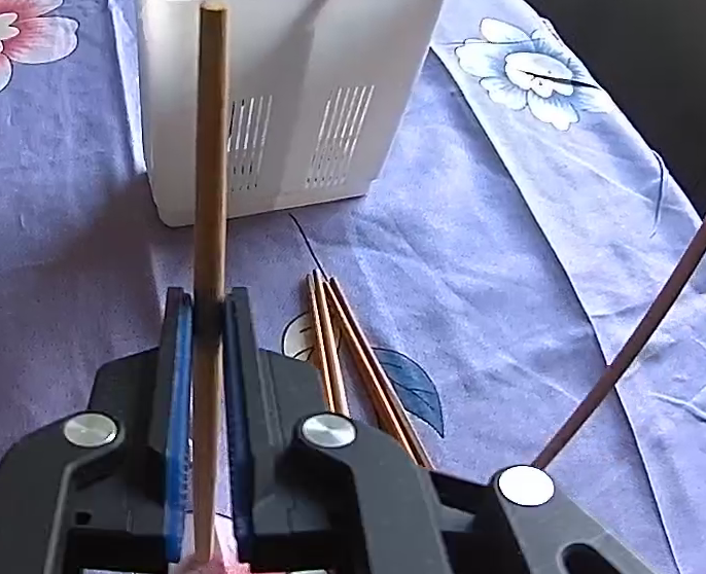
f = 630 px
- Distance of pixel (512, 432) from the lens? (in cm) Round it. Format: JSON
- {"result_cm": 32}
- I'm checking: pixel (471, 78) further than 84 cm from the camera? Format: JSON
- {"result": false}
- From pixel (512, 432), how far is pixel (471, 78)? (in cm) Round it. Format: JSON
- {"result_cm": 28}
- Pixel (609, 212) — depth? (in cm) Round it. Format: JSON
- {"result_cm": 43}
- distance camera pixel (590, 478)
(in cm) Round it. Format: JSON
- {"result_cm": 32}
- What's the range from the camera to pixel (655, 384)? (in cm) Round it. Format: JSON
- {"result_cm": 36}
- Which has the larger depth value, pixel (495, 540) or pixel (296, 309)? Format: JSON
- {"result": "pixel (296, 309)"}
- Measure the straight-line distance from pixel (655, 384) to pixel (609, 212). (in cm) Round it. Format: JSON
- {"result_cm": 13}
